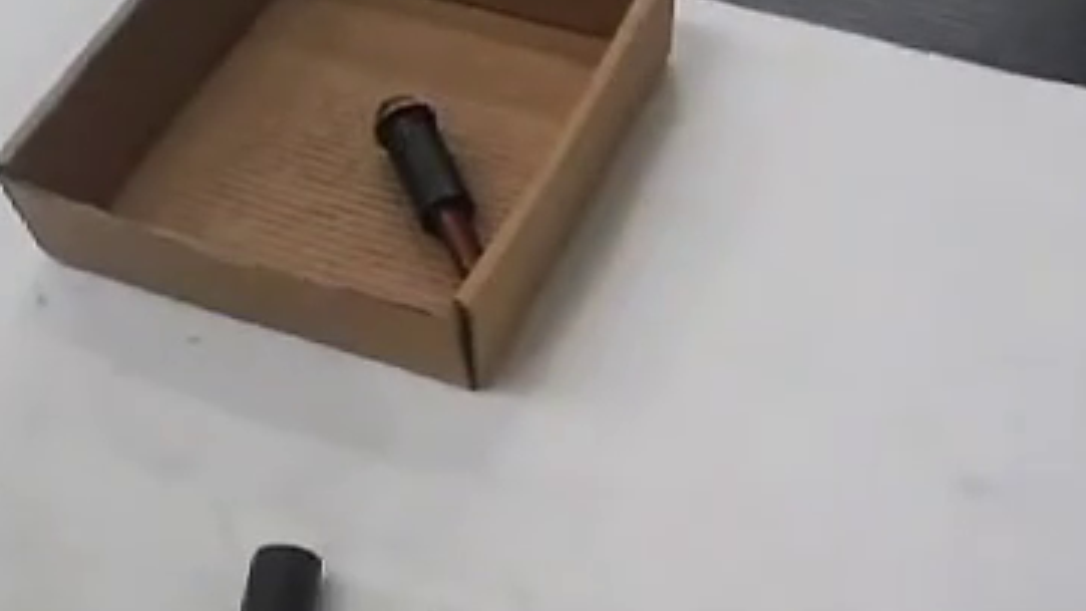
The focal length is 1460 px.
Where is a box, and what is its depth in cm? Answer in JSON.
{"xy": [233, 257], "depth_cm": 40.9}
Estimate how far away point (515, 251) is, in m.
0.407
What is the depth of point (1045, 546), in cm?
38.4
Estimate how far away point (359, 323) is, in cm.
41.4
